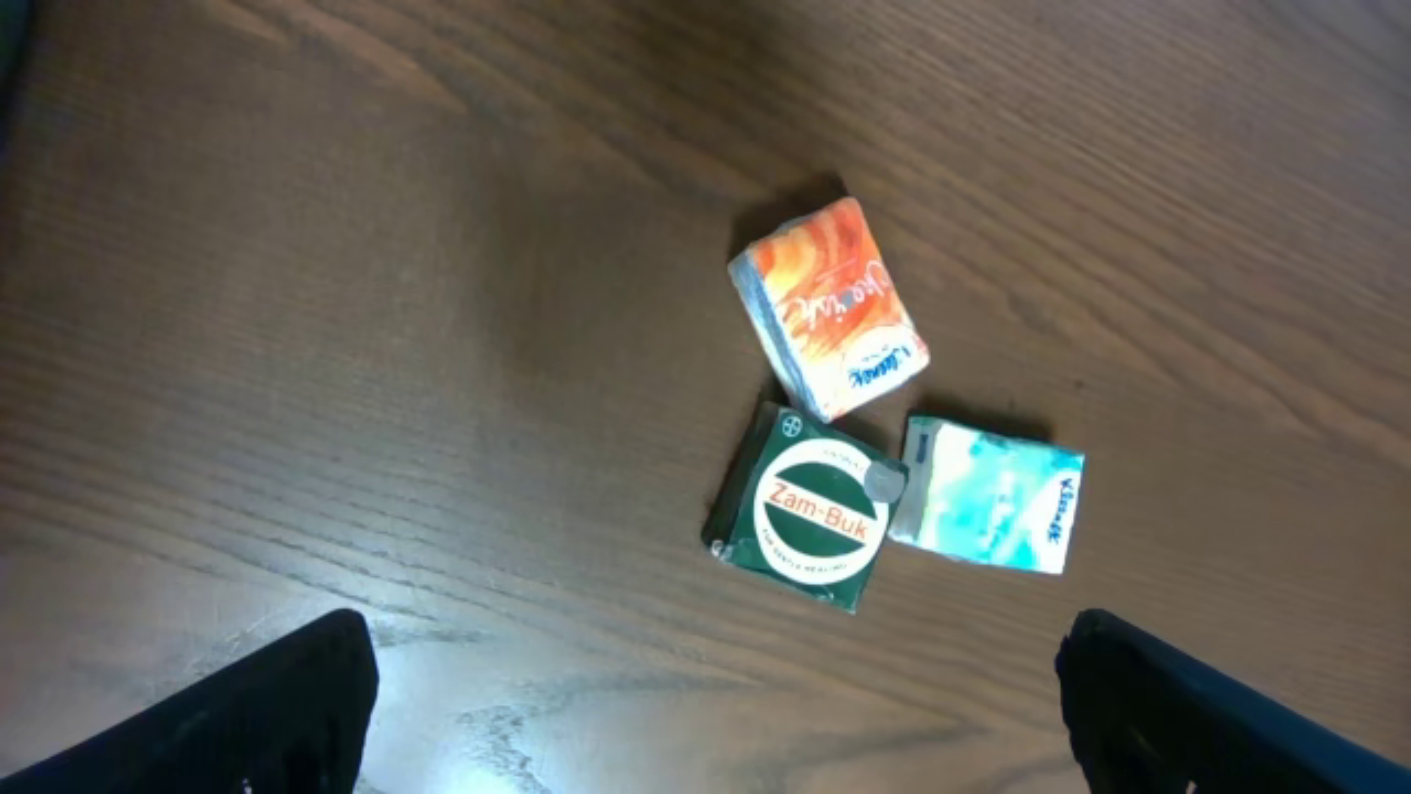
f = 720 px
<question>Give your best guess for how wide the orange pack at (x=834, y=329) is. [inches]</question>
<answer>roughly 2.1 in</answer>
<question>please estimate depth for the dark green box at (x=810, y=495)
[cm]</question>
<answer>27.3 cm, roughly.</answer>
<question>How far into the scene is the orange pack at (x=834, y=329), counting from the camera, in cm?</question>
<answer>Its depth is about 26.9 cm.</answer>
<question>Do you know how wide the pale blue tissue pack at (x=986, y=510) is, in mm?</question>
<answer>It's about 52 mm across.</answer>
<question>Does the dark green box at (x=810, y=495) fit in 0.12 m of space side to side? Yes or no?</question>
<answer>yes</answer>
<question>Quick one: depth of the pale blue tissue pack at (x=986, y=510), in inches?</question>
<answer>Somewhere near 11.3 in.</answer>
